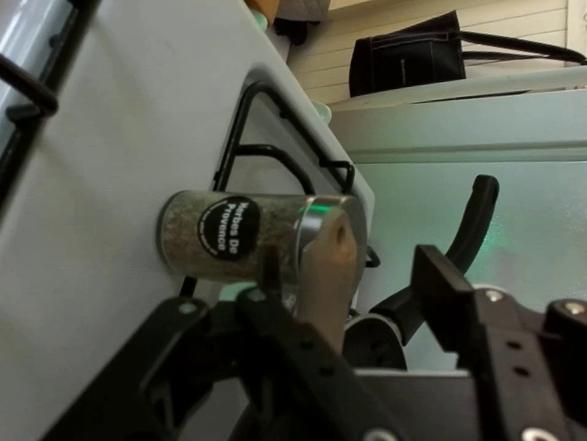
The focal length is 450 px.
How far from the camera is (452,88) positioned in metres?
0.598

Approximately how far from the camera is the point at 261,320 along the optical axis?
11.1 centimetres

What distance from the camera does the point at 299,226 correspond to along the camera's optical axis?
173mm

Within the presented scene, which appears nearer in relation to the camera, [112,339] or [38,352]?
[38,352]

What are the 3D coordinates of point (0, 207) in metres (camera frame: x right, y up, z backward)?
(-0.100, 0.004, -0.148)

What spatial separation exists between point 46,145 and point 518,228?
472 mm

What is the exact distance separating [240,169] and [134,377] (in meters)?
0.191

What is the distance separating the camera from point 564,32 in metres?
1.327

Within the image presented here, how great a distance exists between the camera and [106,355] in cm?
18.8

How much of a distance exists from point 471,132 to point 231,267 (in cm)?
44.6

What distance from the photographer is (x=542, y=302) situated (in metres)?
0.461

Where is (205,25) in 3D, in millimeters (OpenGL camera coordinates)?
(-46, 102, -233)

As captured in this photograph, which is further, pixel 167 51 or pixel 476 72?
pixel 476 72

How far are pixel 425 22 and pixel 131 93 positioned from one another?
1442 millimetres

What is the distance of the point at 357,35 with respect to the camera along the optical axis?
5.456 ft

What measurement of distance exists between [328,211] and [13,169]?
11.4 cm

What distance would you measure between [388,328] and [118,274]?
18.9 centimetres

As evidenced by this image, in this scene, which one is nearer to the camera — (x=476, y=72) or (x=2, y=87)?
(x=2, y=87)

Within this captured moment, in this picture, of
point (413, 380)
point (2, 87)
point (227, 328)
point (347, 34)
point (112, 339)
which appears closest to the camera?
point (413, 380)

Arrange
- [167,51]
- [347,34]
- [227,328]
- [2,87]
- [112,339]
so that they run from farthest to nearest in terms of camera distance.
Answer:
[347,34] → [167,51] → [112,339] → [2,87] → [227,328]

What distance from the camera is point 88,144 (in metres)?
0.175

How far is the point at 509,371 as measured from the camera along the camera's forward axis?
90 mm

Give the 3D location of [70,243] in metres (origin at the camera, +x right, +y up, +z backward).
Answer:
(-0.087, -0.009, -0.170)
